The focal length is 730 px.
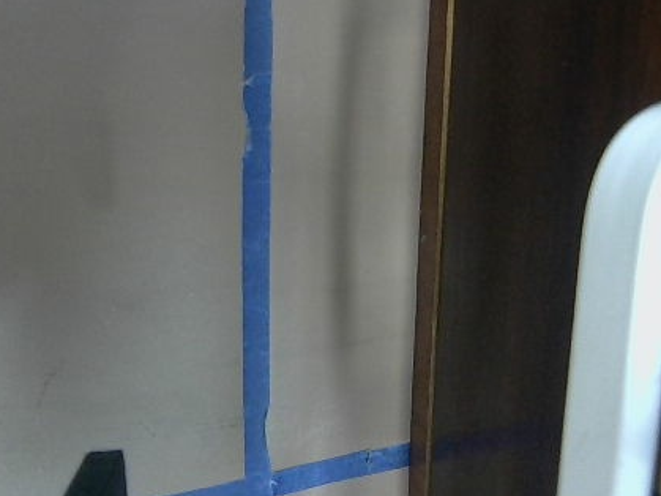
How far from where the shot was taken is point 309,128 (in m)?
0.251

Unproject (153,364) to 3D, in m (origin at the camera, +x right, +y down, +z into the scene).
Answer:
(-0.059, 0.039, 0.246)

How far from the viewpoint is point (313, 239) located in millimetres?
261

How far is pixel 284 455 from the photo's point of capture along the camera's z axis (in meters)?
0.275

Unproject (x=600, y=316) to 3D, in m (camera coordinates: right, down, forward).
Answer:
(0.051, 0.013, 0.143)

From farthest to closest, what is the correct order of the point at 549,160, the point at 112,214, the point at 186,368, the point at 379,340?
the point at 379,340
the point at 186,368
the point at 112,214
the point at 549,160

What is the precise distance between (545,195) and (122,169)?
0.421ft

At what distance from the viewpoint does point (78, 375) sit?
0.236 metres

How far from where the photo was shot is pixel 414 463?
0.295 meters

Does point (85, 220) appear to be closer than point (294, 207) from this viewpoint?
Yes

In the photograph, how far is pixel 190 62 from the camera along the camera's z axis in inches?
9.01

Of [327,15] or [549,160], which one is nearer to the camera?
[549,160]

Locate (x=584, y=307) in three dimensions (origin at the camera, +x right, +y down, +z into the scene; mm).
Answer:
(49, 11, 146)

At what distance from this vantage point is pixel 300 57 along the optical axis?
0.800 ft

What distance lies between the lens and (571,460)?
0.149 metres

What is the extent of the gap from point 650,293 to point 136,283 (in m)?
0.158

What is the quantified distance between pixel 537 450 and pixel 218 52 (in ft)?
0.515

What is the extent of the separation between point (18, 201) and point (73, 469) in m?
0.091

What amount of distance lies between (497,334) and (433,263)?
4.1cm

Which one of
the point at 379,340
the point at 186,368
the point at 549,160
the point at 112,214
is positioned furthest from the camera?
the point at 379,340

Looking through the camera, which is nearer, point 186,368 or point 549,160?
point 549,160

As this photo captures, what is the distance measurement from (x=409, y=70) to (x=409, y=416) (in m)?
0.134

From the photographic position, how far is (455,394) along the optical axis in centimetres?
26.4
